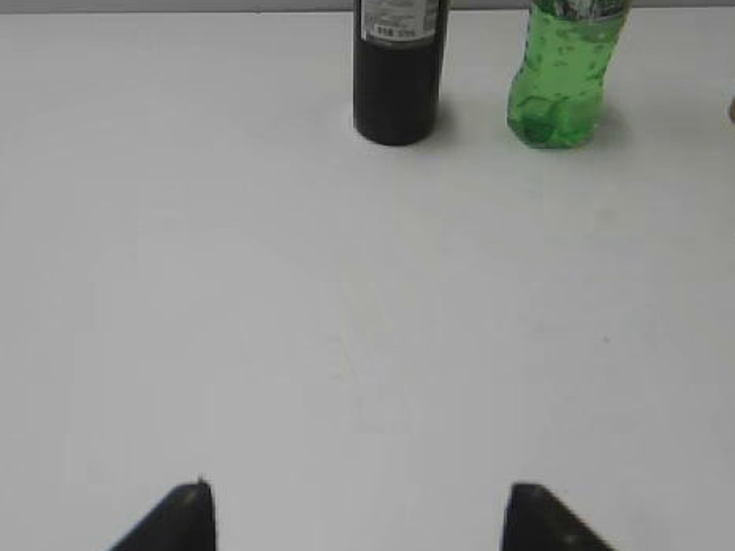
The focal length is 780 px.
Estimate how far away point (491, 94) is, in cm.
57.9
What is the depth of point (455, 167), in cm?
52.4
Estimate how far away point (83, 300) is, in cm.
44.1
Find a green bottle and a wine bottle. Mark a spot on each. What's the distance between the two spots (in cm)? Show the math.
Green bottle: at (566, 65), depth ≈ 49.1 cm
Wine bottle: at (398, 56), depth ≈ 48.6 cm
Gap across the image ≈ 10.5 cm
Depth gap = 49.1 - 48.6 = 0.5 cm
Straight-line distance = √(gap across the image² + depth gap²) = √(10.5² + 0.5²) = 10.5 cm
